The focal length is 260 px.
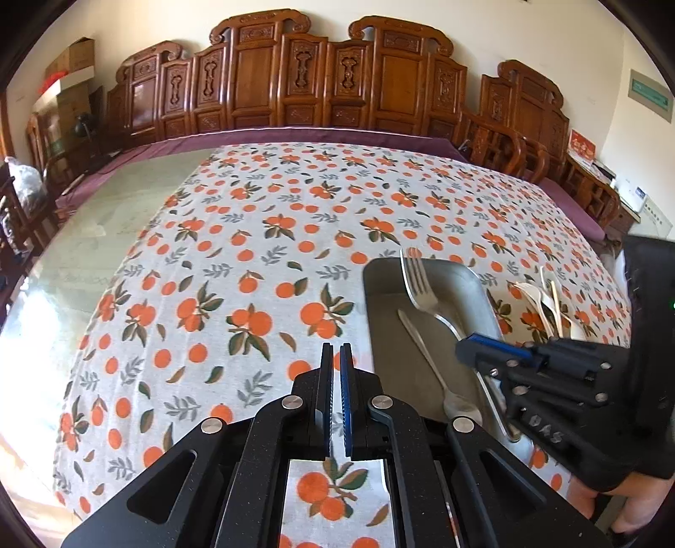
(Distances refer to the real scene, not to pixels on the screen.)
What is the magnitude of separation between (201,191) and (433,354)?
18.12 inches

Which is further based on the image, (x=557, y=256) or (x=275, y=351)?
(x=557, y=256)

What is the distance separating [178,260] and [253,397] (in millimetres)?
212

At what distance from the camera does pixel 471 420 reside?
65 millimetres

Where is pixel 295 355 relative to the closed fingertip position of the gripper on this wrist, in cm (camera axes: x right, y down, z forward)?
(-3.7, 2.8, 9.8)

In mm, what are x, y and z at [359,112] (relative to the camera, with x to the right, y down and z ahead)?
(105, -835, 1040)

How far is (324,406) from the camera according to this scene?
0.079m

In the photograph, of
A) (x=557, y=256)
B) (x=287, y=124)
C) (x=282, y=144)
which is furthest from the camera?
(x=287, y=124)

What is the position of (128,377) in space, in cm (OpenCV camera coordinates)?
(-21.2, 9.2, 18.8)

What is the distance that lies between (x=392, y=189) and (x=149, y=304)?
0.427 meters

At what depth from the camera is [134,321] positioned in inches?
9.07

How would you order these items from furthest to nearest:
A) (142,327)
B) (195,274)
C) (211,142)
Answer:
1. (211,142)
2. (195,274)
3. (142,327)

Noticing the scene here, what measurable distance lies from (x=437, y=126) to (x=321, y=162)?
0.944 m

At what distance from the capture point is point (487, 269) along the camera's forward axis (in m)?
0.324

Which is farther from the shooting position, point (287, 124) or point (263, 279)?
point (287, 124)

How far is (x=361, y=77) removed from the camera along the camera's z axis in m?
0.930

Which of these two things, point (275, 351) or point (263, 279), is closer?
point (275, 351)

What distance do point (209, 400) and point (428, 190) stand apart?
1.591 ft

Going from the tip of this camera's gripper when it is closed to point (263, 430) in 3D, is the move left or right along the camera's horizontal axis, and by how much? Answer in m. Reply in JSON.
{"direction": "left", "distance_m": 0.021}

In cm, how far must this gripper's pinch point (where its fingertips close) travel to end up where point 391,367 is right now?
11.4

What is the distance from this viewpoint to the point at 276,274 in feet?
0.954

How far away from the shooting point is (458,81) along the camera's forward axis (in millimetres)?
892

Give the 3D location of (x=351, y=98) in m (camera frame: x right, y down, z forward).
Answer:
(0.066, -0.896, 0.995)

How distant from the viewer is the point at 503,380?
0.388 feet

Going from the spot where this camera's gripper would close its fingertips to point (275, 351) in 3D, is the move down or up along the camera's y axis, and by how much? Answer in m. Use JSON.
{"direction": "down", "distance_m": 0.025}

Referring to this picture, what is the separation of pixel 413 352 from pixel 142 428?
0.885 feet

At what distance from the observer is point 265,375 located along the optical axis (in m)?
0.213
